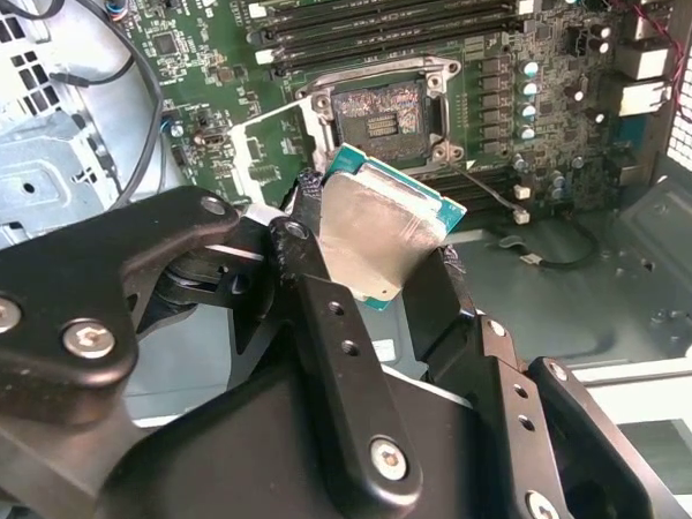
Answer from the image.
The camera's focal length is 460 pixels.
### Could you check which is nearer to the camera, the spot at pixel (53, 27) or the spot at pixel (493, 468)?
the spot at pixel (493, 468)

### From the camera's point of view, is the spot at pixel (664, 276) more than 56 cm away?
no

### Assess if the spot at pixel (655, 405) is at a larger distance from the camera than the spot at pixel (341, 306).
yes

